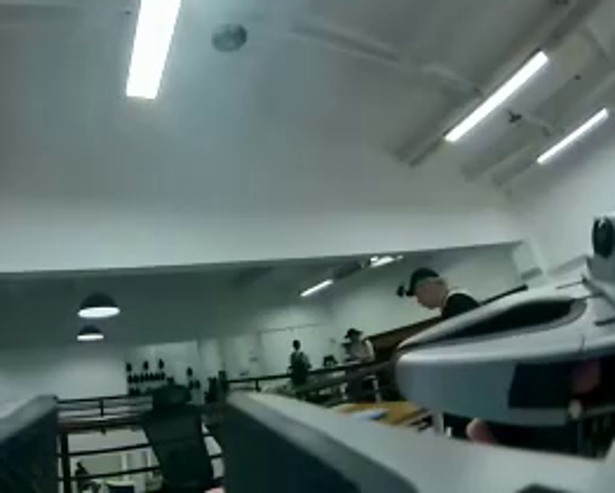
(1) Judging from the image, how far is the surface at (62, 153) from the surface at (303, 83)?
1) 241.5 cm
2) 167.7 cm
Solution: 1
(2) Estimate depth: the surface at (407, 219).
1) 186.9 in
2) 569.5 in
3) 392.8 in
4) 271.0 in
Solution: 1
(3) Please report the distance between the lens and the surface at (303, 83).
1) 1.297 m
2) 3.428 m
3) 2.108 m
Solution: 2
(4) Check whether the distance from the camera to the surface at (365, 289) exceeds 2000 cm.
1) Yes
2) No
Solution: 2
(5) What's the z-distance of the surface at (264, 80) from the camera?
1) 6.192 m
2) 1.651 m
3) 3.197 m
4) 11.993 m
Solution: 3
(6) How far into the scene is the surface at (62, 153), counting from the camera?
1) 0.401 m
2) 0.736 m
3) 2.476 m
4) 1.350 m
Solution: 3
